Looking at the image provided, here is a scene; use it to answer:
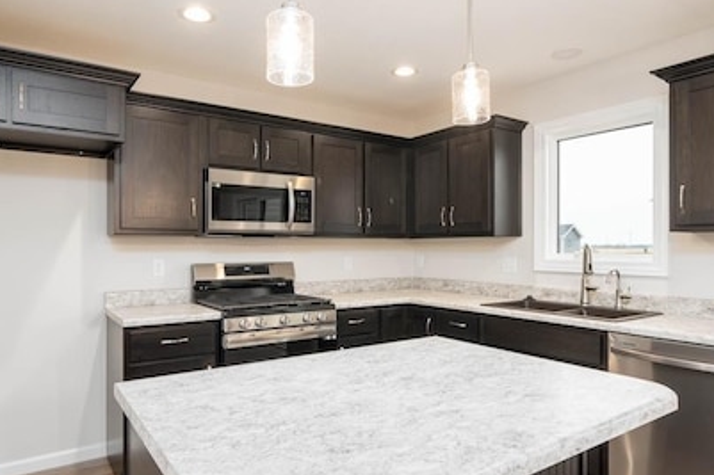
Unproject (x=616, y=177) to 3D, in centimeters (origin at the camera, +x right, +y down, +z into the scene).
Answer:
(166, -38, 340)

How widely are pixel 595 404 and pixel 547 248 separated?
2.60 m

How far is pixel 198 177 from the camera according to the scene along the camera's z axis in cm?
331

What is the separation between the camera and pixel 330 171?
13.0ft

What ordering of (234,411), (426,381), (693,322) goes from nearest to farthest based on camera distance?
(234,411), (426,381), (693,322)

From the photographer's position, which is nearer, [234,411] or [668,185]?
[234,411]

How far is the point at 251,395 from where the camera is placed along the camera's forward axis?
1345mm

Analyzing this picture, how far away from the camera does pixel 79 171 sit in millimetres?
3162

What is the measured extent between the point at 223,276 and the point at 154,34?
1582mm

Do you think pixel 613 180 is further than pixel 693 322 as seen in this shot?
Yes

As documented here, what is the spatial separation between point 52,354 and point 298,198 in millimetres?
1880

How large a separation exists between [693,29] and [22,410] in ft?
14.4

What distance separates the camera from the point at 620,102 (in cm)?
333

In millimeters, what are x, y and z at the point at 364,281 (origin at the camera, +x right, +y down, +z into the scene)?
(57, 403, 4507)

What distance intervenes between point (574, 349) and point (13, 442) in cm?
326

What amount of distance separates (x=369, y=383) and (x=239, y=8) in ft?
6.69

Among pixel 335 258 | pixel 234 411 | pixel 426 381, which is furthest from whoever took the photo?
pixel 335 258

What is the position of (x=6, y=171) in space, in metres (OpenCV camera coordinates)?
(-2.02, -0.37, 2.93)

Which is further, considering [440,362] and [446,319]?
[446,319]

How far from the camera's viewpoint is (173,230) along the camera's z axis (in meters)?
3.21

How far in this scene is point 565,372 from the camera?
1.60 meters

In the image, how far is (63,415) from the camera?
3065 millimetres

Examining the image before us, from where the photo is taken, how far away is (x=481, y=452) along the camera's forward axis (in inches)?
38.1
